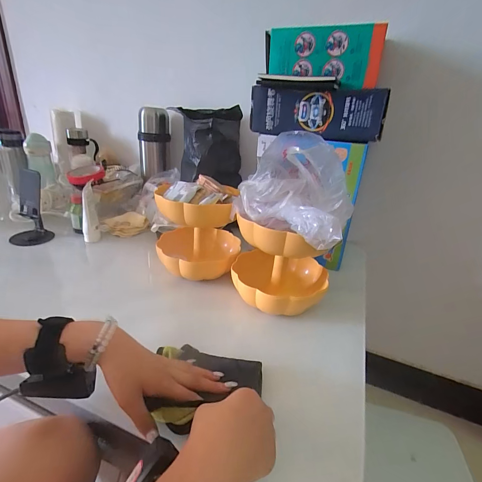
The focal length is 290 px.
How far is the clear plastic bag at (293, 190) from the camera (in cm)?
44.8
